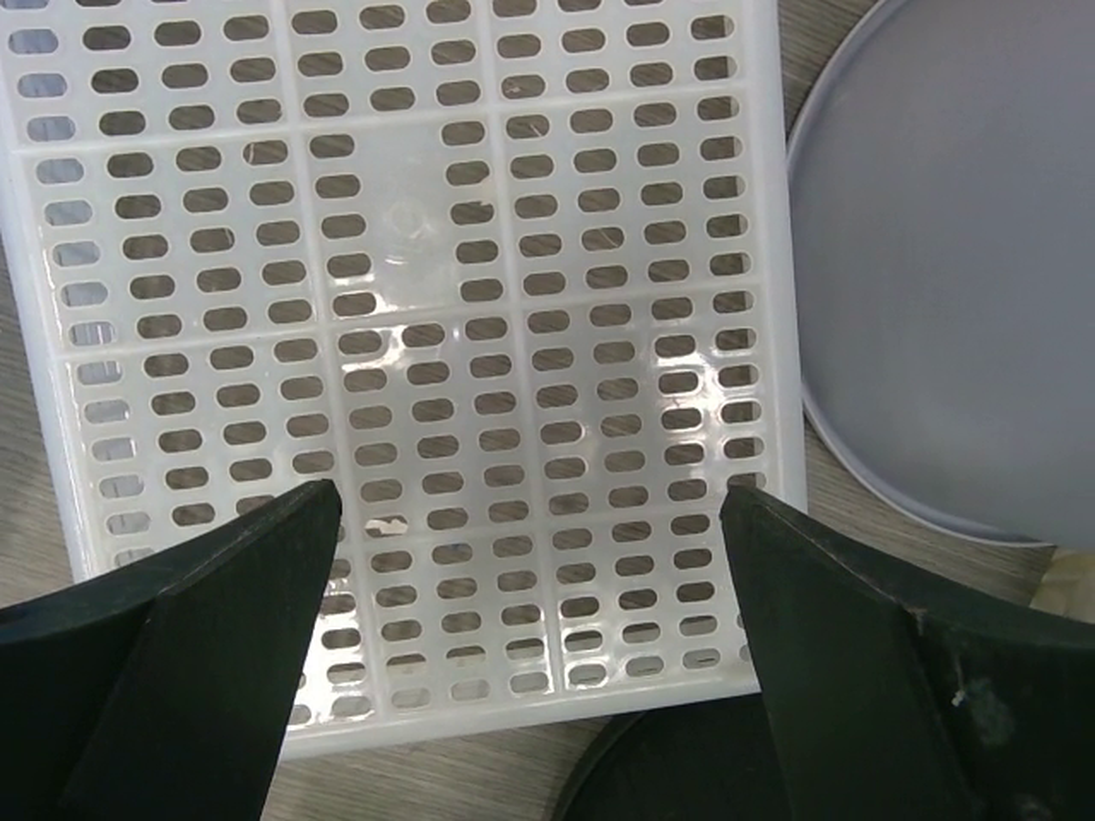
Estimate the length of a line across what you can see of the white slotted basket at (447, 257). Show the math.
Real span ≈ 19.0 cm
Edge pixels: (35, 377), (798, 377)
Apparent span = 798 - 35 = 763 px
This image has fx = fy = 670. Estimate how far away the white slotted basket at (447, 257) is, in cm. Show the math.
Depth = focal length × real span / apparent span = 670 × 19.0 / 763 = 16.7 cm
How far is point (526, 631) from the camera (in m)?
0.182
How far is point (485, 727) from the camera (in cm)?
18.2
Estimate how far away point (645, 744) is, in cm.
27.7
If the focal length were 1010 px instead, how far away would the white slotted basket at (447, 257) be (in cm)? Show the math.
Depth = focal length × real span / apparent span = 1010 × 19.0 / 763 = 25.2 cm
